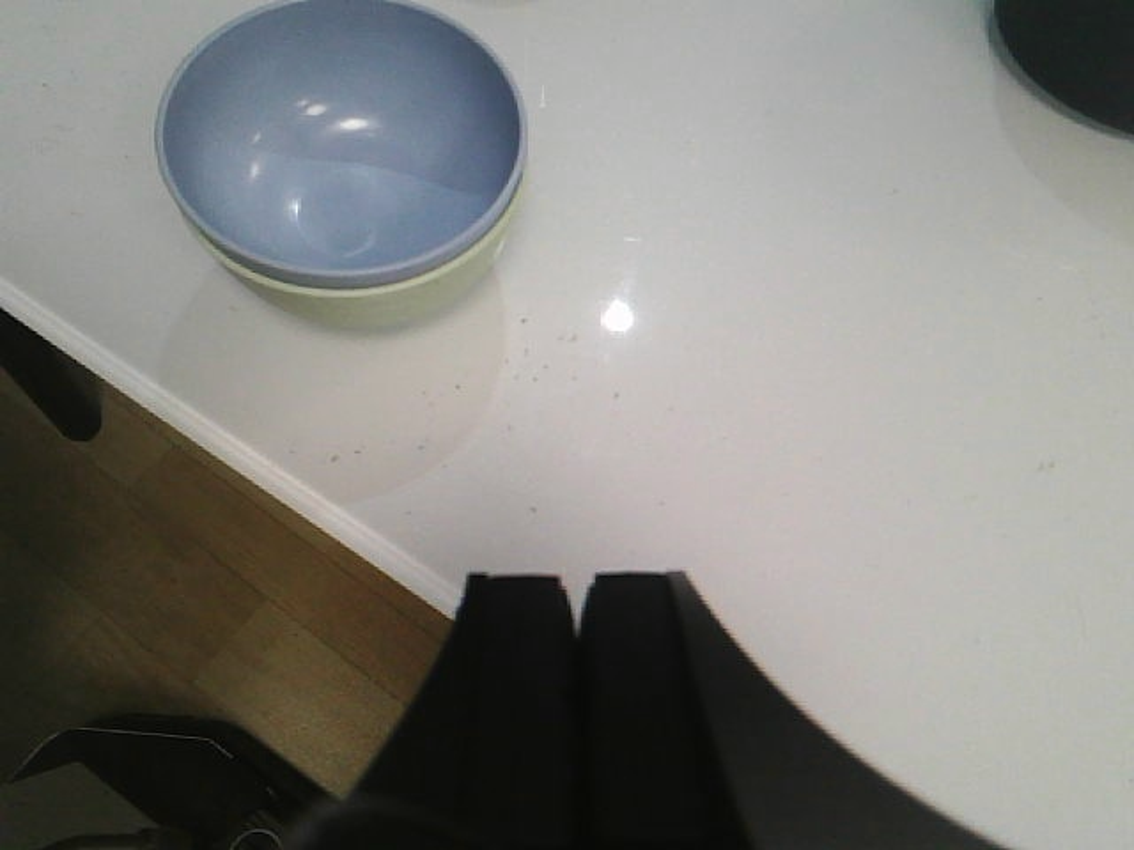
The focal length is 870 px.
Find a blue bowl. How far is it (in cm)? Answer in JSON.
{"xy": [341, 137], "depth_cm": 38.3}
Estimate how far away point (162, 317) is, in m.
0.362
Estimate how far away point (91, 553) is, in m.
1.103
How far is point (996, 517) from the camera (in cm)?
34.0
